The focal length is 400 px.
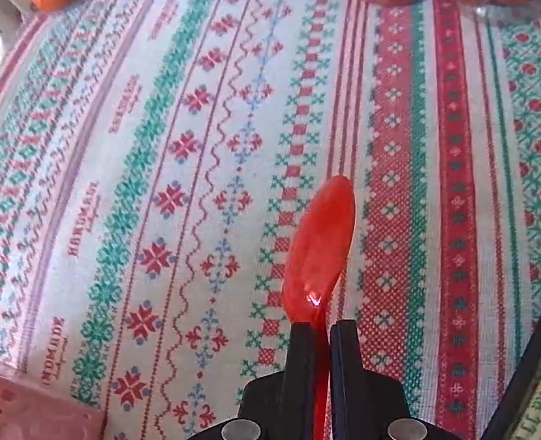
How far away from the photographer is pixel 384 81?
0.700 ft

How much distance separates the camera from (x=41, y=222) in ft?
0.79

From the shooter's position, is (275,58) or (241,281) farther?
(275,58)

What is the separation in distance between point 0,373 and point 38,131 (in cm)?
17.7

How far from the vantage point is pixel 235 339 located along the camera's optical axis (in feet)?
0.59

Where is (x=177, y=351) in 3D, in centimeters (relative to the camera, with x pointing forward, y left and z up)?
(18.4, 3.8, -5.2)

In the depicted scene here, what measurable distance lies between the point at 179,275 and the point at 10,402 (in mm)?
89

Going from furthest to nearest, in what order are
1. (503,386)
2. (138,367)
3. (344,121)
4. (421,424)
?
1. (344,121)
2. (138,367)
3. (503,386)
4. (421,424)

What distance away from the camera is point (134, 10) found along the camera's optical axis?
0.30 m

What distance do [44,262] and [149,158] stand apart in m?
0.08

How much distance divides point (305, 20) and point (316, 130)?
0.257 ft

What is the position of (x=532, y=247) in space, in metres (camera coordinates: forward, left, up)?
(0.159, -0.096, -0.011)

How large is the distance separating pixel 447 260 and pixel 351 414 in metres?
0.10

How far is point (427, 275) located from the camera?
168 millimetres

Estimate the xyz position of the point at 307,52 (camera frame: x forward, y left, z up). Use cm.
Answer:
(23.6, -1.8, 8.6)

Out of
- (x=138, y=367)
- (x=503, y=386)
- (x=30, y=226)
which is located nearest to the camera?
(x=503, y=386)

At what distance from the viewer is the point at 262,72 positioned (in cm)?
23.9

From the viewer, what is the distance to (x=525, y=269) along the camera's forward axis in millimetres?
156

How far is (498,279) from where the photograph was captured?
0.16 metres

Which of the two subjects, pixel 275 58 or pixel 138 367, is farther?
pixel 275 58

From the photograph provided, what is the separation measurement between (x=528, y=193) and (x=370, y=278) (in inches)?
2.80

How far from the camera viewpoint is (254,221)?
200 millimetres

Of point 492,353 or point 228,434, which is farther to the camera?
point 492,353
